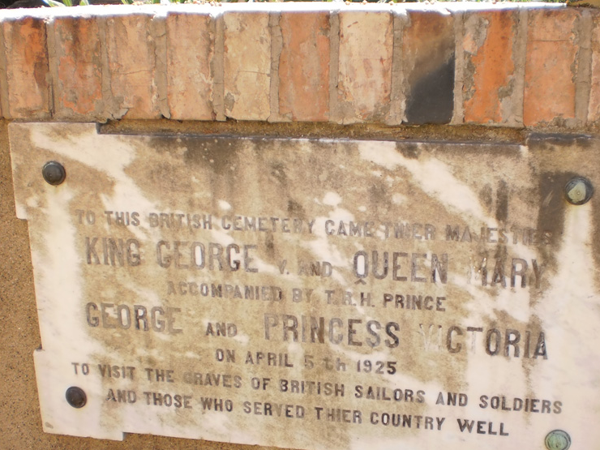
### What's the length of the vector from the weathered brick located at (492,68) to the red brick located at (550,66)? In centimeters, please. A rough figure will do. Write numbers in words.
six centimetres

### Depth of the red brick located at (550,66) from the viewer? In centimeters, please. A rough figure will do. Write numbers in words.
ninety centimetres

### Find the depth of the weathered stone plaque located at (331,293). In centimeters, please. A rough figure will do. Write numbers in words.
ninety-nine centimetres

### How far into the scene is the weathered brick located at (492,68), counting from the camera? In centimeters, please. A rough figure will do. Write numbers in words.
ninety-one centimetres

